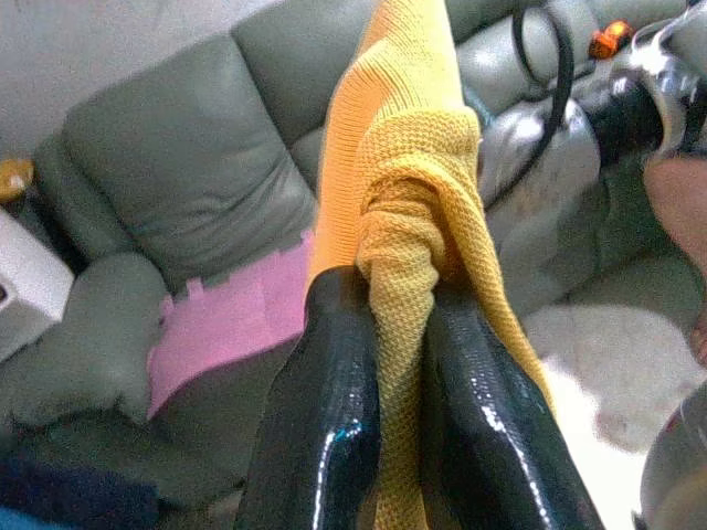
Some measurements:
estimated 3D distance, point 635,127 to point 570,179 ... 48 mm
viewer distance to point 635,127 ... 270 mm
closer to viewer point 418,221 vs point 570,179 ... point 418,221
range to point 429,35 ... 105 mm
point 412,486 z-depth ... 69 mm
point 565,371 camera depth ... 1081 mm
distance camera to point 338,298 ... 74 mm
